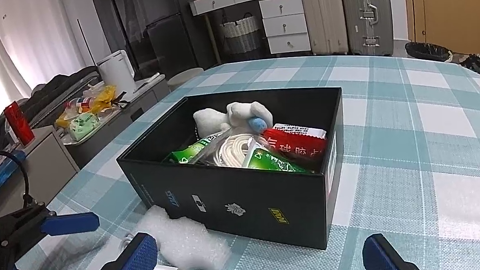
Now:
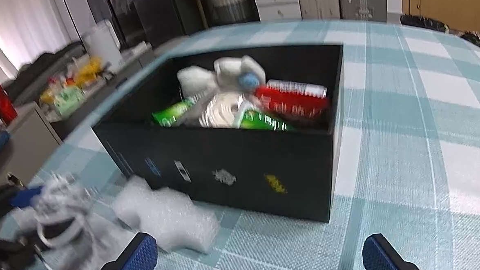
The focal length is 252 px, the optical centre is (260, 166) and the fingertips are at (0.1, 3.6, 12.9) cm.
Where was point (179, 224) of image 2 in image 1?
[195, 249]
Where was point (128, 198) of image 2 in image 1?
[148, 225]
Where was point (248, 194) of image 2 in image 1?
[256, 224]
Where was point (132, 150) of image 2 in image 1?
[154, 183]
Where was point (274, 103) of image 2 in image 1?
[280, 144]
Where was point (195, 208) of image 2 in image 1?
[209, 235]
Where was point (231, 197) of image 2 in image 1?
[241, 227]
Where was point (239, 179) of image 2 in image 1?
[248, 211]
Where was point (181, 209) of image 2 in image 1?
[197, 236]
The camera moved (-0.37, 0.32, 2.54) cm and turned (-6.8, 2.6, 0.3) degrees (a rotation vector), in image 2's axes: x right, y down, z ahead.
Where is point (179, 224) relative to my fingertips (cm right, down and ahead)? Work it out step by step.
Same point in image 1: (195, 249)
Lens distortion: small
Corrected for the turn = (195, 249) rotated by (6.8, -2.6, -0.3) degrees = (185, 218)
Disparity in x = 185 − 179 = 6 px, too small to triangulate
Estimated depth ≈ 15.2 cm
Right of the camera ≈ -5.2 cm
Down from the camera ≈ 3.7 cm
From the fingertips = (right, down, depth) − fingertips = (-5.2, 3.7, 15.2) − (0.1, 3.6, 12.9) = (-5.3, 0.1, 2.3) cm
Between the fingers? no
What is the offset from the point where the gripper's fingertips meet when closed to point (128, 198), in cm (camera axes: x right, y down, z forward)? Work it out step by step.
Same point in image 1: (148, 225)
Lens distortion: too large to triangulate
Estimated depth ≈ 17.4 cm
Right of the camera ≈ -10.3 cm
Down from the camera ≈ 2.4 cm
From the fingertips = (right, down, depth) − fingertips = (-10.3, 2.4, 17.4) − (0.1, 3.6, 12.9) = (-10.4, -1.2, 4.5) cm
Between the fingers? no
